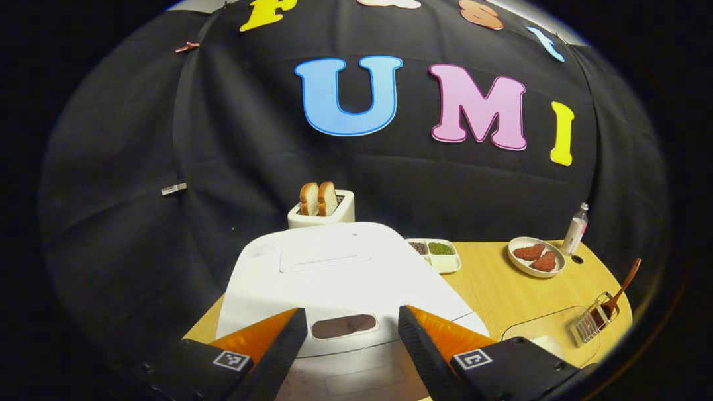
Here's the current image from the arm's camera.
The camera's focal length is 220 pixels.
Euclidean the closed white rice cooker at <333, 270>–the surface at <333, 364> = 125 millimeters
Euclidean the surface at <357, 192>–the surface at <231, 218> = 488 millimeters
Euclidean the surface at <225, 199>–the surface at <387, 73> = 729 millimeters
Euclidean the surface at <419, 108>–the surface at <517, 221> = 521 millimeters
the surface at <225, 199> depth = 671 millimeters
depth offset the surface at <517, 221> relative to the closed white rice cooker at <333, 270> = 339 millimeters
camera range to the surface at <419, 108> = 552 millimeters
